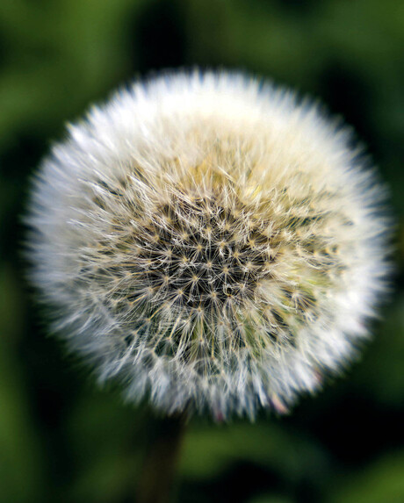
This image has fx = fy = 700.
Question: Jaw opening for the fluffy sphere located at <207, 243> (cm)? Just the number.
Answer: 4.4

